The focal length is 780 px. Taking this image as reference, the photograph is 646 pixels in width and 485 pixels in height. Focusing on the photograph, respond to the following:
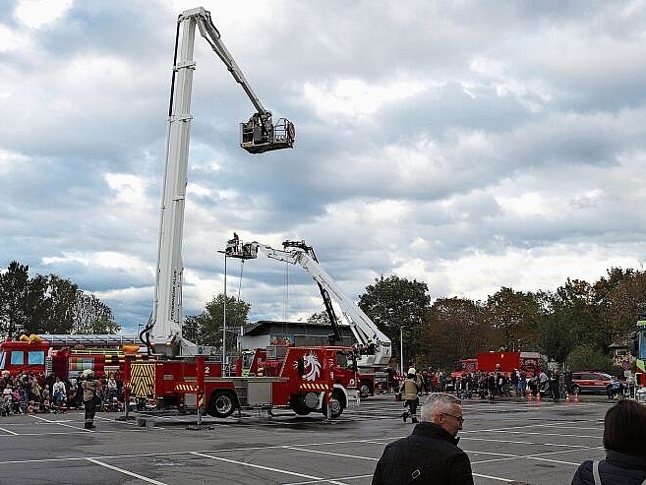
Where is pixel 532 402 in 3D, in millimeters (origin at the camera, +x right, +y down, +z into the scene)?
(10069, 7706, 37614)

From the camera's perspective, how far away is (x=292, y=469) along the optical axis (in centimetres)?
1298

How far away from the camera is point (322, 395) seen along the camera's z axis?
82.3 feet

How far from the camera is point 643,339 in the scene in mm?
22625

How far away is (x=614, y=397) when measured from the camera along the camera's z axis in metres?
43.2

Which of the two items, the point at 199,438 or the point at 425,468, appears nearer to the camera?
the point at 425,468

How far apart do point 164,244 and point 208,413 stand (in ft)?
17.2

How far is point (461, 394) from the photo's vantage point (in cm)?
4479

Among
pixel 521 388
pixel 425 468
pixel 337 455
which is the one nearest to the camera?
pixel 425 468

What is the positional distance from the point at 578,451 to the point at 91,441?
419 inches

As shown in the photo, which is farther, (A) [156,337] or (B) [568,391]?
(B) [568,391]

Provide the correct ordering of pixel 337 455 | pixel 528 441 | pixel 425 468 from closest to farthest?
pixel 425 468
pixel 337 455
pixel 528 441

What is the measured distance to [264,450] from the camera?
16.0 meters

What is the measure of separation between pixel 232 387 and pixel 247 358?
16.6 feet

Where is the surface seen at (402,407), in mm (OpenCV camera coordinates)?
(3319, 6885, 32580)

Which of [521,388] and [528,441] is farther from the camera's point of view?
[521,388]

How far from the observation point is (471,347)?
6944 centimetres

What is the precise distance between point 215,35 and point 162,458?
1533 centimetres

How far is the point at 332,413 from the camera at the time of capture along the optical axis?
83.8 feet

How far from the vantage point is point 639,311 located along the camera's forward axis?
58.1m

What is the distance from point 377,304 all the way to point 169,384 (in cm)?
5623

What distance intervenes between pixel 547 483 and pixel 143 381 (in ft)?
47.1

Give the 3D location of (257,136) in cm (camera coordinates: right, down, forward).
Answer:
(-221, -356, 2618)
